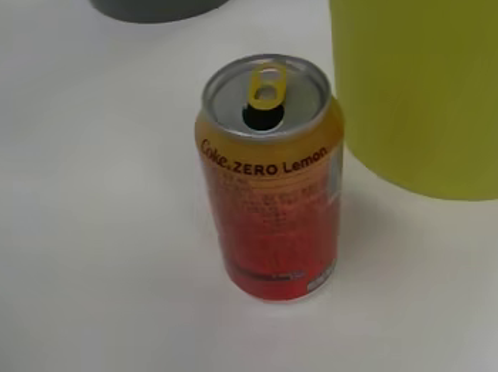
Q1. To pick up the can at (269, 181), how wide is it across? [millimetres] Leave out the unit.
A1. 60

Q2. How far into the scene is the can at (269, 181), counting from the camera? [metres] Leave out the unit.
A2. 0.227

